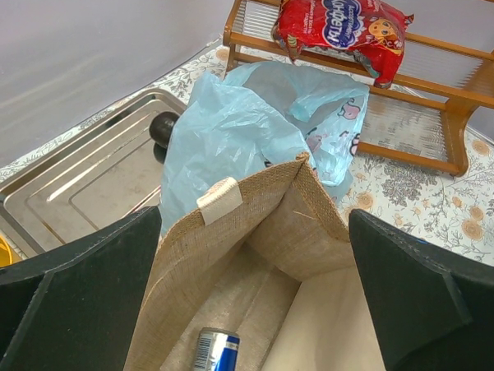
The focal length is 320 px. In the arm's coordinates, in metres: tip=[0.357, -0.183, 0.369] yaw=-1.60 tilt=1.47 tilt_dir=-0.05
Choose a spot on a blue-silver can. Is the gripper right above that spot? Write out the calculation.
Blue-silver can: at (218, 345)
Where the gripper would land: (219, 327)
Gap right in the image: about -0.002 m
Gap up in the image: about -0.023 m
Image right, in the arm's axes = (cos(yaw), sin(yaw)) = (cos(-1.60), sin(-1.60)) = (-0.029, -1.000)
Image up, in the arm's axes = (-sin(yaw), cos(yaw)) = (1.000, -0.029)
Move = gap right * image right + gap up * image up = -0.002 * (-0.029, -1.000) + (-0.023) * (1.000, -0.029) = (-0.023, 0.003) m
New position = tip + move = (0.357, -0.183) + (-0.023, 0.003) = (0.334, -0.180) m
Length of the move = sqrt((-0.023)^2 + 0.003^2) = 0.023 m
Lined up (within 0.02 m)? 0.023 >= 0.02, so no
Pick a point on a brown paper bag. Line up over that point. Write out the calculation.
Brown paper bag: at (267, 274)
Where the gripper would land: (219, 327)
Gap right in the image: about 0.066 m
Gap up in the image: about 0.079 m
Image right, in the arm's axes = (cos(yaw), sin(yaw)) = (cos(-1.60), sin(-1.60)) = (-0.029, -1.000)
Image up, in the arm's axes = (-sin(yaw), cos(yaw)) = (1.000, -0.029)
Move = gap right * image right + gap up * image up = 0.066 * (-0.029, -1.000) + 0.079 * (1.000, -0.029) = (0.077, -0.068) m
New position = tip + move = (0.357, -0.183) + (0.077, -0.068) = (0.434, -0.251) m
Length of the move = sqrt(0.077^2 + (-0.068)^2) = 0.103 m
Lined up before moving (within 0.02 m)? 0.103 >= 0.02, so no
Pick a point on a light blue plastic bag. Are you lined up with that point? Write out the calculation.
Light blue plastic bag: at (271, 112)
Where the gripper would land: (219, 327)
Gap right in the image: about 0.041 m
Gap up in the image: about 0.222 m
Image right, in the arm's axes = (cos(yaw), sin(yaw)) = (cos(-1.60), sin(-1.60)) = (-0.029, -1.000)
Image up, in the arm's axes = (-sin(yaw), cos(yaw)) = (1.000, -0.029)
Move = gap right * image right + gap up * image up = 0.041 * (-0.029, -1.000) + 0.222 * (1.000, -0.029) = (0.221, -0.047) m
New position = tip + move = (0.357, -0.183) + (0.221, -0.047) = (0.578, -0.230) m
Length of the move = sqrt(0.221^2 + (-0.047)^2) = 0.226 m
Lined up (within 0.02 m)? 0.226 >= 0.02, so no
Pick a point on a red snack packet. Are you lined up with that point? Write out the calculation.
Red snack packet: at (324, 15)
Where the gripper would land: (219, 327)
Gap right in the image: about 0.114 m
Gap up in the image: about 0.386 m
Image right, in the arm's axes = (cos(yaw), sin(yaw)) = (cos(-1.60), sin(-1.60)) = (-0.029, -1.000)
Image up, in the arm's axes = (-sin(yaw), cos(yaw)) = (1.000, -0.029)
Move = gap right * image right + gap up * image up = 0.114 * (-0.029, -1.000) + 0.386 * (1.000, -0.029) = (0.383, -0.125) m
New position = tip + move = (0.357, -0.183) + (0.383, -0.125) = (0.740, -0.308) m
Length of the move = sqrt(0.383^2 + (-0.125)^2) = 0.403 m
Lined up (within 0.02 m)? 0.403 >= 0.02, so no
